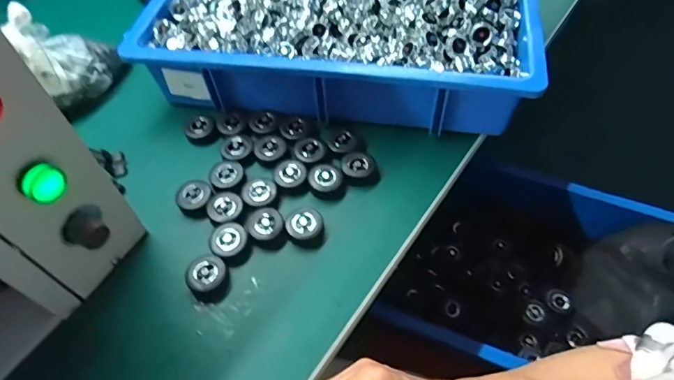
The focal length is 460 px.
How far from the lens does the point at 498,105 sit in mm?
466

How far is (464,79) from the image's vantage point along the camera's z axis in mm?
446

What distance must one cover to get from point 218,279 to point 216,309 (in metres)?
0.026

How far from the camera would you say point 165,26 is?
526 millimetres

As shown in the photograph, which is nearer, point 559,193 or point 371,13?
point 371,13

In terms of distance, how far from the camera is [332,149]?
514 millimetres

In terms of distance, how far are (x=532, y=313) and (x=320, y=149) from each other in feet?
1.240

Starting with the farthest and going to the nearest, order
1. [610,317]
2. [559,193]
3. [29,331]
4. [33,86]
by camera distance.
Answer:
1. [559,193]
2. [610,317]
3. [29,331]
4. [33,86]

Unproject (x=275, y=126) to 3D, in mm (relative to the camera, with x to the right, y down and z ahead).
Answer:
(-70, -72, 529)

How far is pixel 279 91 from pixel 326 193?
125 mm

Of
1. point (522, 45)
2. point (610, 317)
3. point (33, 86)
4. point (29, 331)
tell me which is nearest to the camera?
point (33, 86)

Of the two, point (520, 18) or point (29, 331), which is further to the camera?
point (520, 18)

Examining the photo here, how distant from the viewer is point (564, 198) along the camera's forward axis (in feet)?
2.281

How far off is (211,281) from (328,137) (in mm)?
205

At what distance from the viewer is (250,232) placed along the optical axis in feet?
1.478

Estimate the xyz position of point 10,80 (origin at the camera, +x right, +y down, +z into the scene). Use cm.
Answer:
(-20.8, -7.0, 29.3)

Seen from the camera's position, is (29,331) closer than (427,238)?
Yes

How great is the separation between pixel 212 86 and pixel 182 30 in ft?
0.265

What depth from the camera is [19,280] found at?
0.361 meters

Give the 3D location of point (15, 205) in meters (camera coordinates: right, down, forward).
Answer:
(-0.230, 0.011, 0.330)

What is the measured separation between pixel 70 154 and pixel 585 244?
683 mm

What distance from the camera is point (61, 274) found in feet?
1.291

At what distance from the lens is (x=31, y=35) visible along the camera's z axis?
0.520 m
